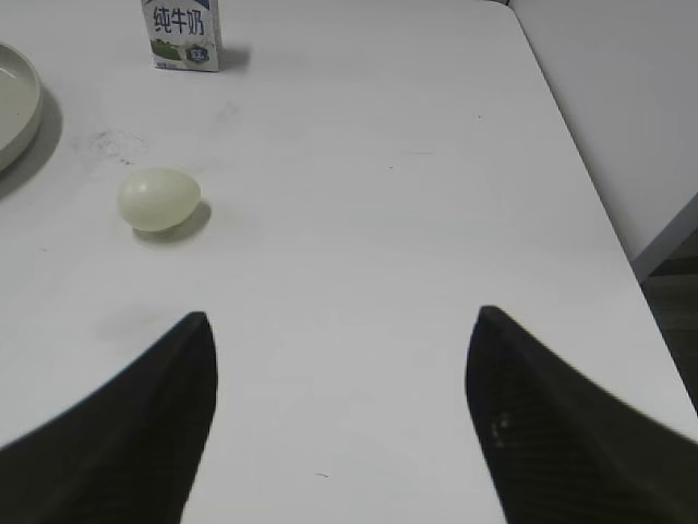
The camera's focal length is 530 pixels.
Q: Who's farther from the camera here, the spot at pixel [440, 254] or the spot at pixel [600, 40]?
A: spot at pixel [600, 40]
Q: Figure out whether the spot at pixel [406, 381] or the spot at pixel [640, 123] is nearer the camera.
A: spot at pixel [406, 381]
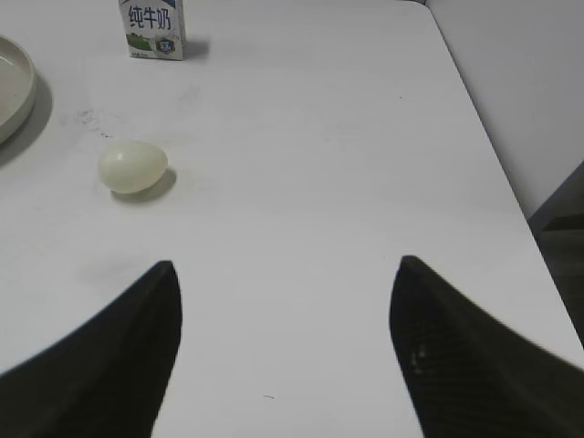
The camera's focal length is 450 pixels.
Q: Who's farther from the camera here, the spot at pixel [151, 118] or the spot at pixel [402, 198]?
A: spot at pixel [151, 118]
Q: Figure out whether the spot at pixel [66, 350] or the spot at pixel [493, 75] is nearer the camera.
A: spot at pixel [66, 350]
